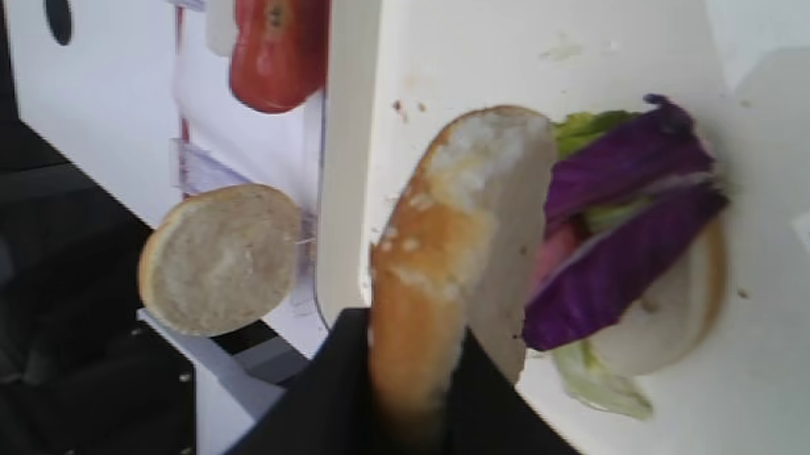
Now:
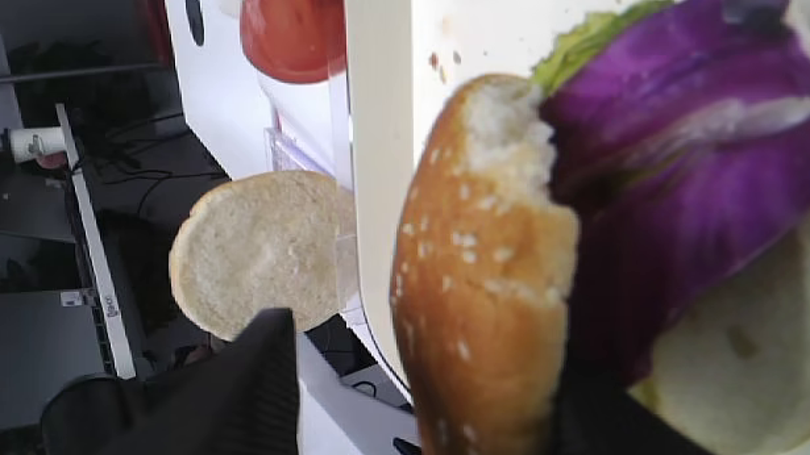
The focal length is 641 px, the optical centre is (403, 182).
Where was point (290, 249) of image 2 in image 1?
[247, 252]
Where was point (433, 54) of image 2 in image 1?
[398, 101]
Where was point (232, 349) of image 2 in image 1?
on the gripper
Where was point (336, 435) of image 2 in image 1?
[244, 417]
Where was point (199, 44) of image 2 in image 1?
[62, 42]
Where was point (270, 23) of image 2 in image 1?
[273, 69]
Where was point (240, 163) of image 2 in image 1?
[118, 166]
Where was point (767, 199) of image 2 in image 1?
[678, 224]
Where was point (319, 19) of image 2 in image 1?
[304, 65]
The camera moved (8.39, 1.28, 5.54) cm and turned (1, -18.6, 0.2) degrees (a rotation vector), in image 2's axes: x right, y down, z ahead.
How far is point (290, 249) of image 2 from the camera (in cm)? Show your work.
In image 1: (247, 252)
Lens distortion: small
Corrected for the turn = (247, 252) rotated by (-1, 18.6, -0.2) degrees = (458, 262)
Shift in x = 458 − 290 = 168 px
Pixels from centre = 458 − 403 = 55 px
Depth = (focal length × move right − pixels from centre × move ahead) ÷ shift = (641 × 8.39 − 55 × 5.54) ÷ 168 = (5377.99 − 304.7) ÷ 168 = 5073.29 ÷ 168 = 30.2 cm
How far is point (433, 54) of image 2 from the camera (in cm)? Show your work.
In image 1: (398, 101)
Lens distortion: small
Corrected for the turn = (398, 101) rotated by (-1, 18.6, -0.2) degrees = (613, 108)
Shift in x = 613 − 433 = 180 px
Pixels from centre = 613 − 403 = 210 px
Depth = (focal length × move right − pixels from centre × move ahead) ÷ shift = (641 × 8.39 − 210 × 5.54) ÷ 180 = (5377.99 − 1163.4) ÷ 180 = 4214.59 ÷ 180 = 23.4 cm
